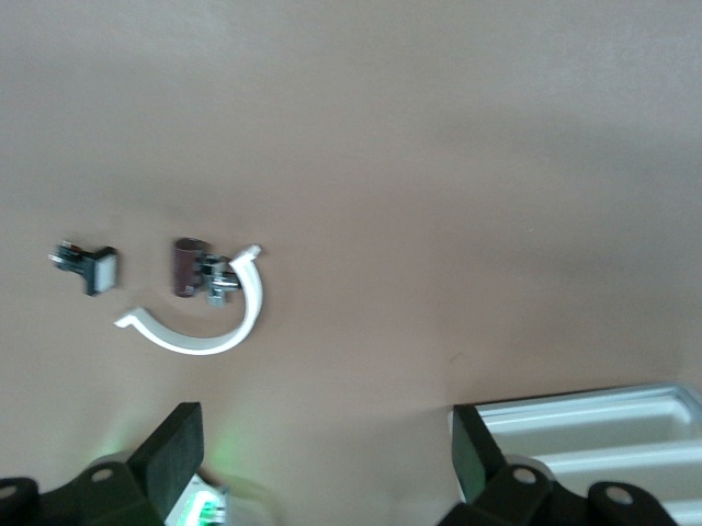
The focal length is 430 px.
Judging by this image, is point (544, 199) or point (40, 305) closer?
point (544, 199)

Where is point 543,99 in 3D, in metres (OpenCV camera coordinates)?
(0.172, -0.154, 0.384)

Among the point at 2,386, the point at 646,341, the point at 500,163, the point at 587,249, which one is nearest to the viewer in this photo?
the point at 500,163

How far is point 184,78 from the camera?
1.291 feet

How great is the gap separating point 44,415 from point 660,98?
2.734 feet

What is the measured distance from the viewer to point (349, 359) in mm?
527

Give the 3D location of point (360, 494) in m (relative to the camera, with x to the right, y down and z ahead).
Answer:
(0.009, 0.344, 0.639)

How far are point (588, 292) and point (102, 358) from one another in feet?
1.967

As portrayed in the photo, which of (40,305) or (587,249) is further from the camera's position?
(40,305)

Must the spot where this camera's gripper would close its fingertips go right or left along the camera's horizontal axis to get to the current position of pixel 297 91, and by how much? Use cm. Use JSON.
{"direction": "left", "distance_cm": 4.2}

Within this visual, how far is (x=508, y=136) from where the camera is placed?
15.76 inches

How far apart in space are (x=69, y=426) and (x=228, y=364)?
280mm

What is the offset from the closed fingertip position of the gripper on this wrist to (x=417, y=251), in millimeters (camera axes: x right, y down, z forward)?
(78, -80, 293)

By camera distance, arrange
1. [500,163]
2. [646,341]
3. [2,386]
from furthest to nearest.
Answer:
[2,386]
[646,341]
[500,163]

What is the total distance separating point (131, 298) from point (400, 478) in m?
0.446

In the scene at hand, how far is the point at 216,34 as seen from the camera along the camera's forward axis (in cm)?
37.6

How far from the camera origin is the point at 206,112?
0.406 meters

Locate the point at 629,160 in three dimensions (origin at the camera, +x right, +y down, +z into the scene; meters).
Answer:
(0.263, -0.103, 0.404)

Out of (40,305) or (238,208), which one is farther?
(40,305)

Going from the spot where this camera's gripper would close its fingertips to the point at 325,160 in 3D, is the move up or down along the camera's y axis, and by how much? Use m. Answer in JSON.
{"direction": "up", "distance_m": 0.168}

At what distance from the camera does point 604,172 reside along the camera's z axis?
1.344 feet

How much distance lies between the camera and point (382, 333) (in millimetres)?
507

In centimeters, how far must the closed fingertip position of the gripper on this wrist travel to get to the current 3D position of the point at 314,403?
41.8

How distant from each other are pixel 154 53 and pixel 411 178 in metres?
0.266

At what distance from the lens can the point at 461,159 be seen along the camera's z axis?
16.22 inches

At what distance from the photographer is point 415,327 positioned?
1.642 ft

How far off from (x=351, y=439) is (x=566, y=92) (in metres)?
0.489
